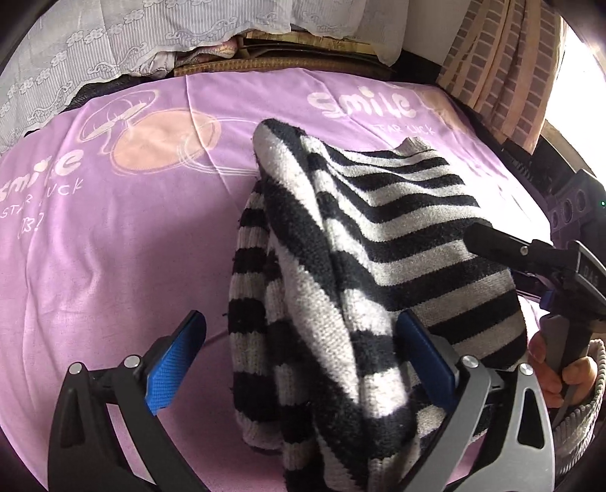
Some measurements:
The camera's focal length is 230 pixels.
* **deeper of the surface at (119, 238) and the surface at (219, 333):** The surface at (119, 238)
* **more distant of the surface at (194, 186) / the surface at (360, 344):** The surface at (194, 186)
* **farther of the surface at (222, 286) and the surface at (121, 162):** The surface at (121, 162)
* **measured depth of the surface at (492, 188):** 313 millimeters
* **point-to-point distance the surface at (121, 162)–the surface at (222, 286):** 213 millimeters
